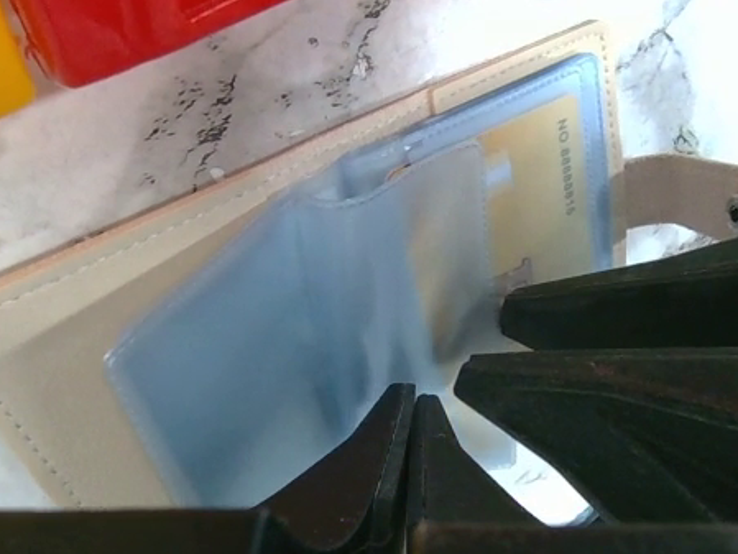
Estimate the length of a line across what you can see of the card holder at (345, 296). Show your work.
Actual span ≈ 8.8 cm
Opposite edges: (136, 429), (484, 219)
Span in the image = √((484 - 136)² + (429 - 219)²) = 406 px
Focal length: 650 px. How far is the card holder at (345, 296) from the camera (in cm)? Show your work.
Distance = focal length · actual span / span in the image = 650 · 8.8 / 406 = 14.1 cm
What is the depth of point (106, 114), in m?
0.104
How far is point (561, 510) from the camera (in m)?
0.239
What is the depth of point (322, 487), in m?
0.089
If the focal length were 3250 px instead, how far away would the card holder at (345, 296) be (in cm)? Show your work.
Distance = focal length · actual span / span in the image = 3250 · 8.8 / 406 = 70.4 cm
